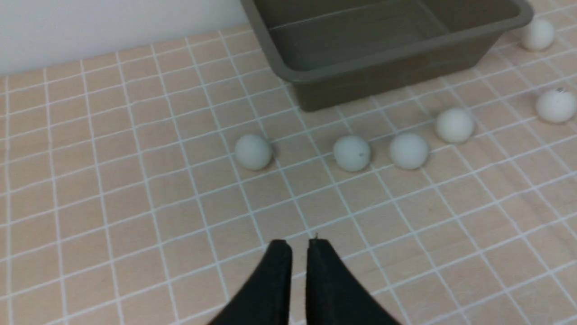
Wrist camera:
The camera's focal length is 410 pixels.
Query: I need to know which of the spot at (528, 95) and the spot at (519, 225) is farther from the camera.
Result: The spot at (528, 95)
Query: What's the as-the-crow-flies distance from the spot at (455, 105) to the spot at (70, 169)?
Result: 17.6 inches
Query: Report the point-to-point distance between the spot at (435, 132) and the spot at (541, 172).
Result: 4.5 inches
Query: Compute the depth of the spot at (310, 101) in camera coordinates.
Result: 18.2 inches
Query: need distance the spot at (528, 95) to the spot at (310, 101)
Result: 10.6 inches
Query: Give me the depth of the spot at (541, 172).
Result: 17.1 inches
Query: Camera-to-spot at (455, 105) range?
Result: 19.2 inches
